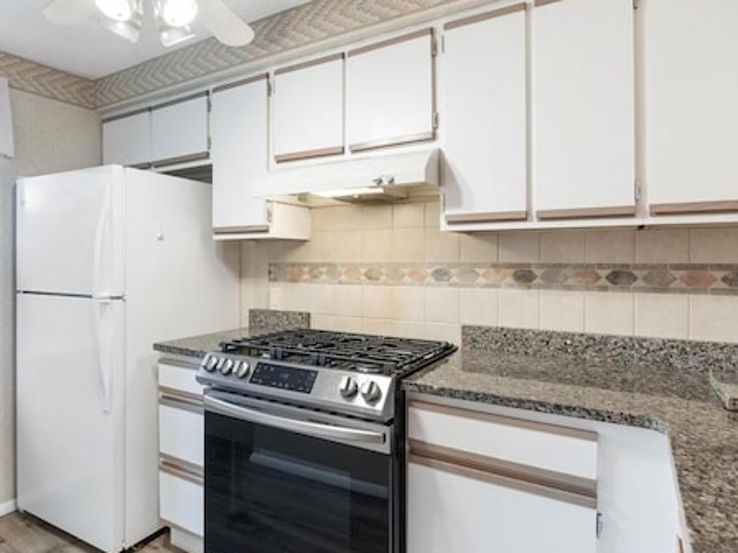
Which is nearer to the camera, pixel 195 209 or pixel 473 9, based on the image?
pixel 473 9

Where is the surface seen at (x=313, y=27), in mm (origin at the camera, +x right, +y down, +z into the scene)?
(-237, -1051, 1996)

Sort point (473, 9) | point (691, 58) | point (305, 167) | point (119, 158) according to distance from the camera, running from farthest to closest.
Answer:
point (119, 158), point (305, 167), point (473, 9), point (691, 58)

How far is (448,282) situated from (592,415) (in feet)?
3.09

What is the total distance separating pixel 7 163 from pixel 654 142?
9.52 feet

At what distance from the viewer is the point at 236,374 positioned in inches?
70.5

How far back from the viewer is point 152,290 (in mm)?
2160

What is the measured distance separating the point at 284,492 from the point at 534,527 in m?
0.83

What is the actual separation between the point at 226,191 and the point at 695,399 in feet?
6.46

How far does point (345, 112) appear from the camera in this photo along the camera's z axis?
79.5 inches

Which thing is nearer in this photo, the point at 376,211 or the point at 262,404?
the point at 262,404

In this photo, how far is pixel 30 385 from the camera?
7.61ft

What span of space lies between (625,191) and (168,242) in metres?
1.87

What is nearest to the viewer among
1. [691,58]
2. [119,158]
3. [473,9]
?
[691,58]

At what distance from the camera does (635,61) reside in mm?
1544

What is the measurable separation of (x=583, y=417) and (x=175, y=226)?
1866mm

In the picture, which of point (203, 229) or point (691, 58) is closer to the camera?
point (691, 58)

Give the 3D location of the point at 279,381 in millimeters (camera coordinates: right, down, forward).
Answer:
(-319, 363, 1699)

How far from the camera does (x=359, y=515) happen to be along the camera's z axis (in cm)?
161

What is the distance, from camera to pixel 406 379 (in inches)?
63.0

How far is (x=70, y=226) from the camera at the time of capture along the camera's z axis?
210 centimetres

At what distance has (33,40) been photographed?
222 centimetres

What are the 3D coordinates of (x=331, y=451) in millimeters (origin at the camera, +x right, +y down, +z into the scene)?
(-129, 578, 1638)
